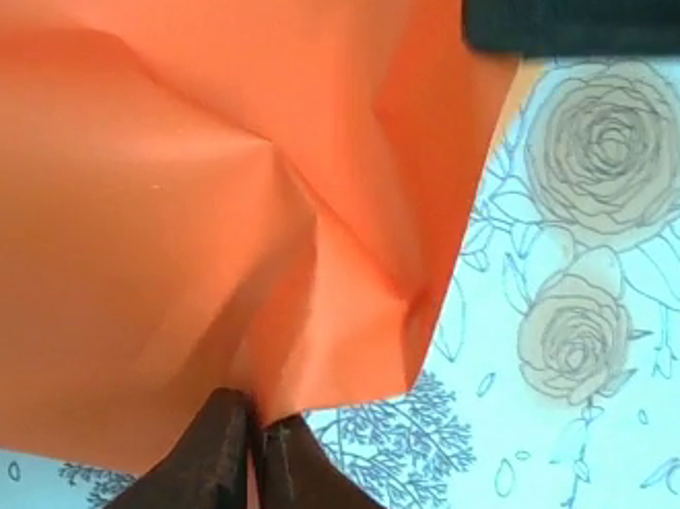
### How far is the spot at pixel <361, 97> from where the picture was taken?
Around 151mm.

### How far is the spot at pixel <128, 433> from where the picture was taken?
Around 151mm.

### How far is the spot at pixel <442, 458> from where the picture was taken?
Around 177mm.

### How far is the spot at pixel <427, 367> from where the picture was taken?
Around 174mm.

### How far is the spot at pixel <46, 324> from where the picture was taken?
Around 145mm.

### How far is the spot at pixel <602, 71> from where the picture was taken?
Around 179mm.

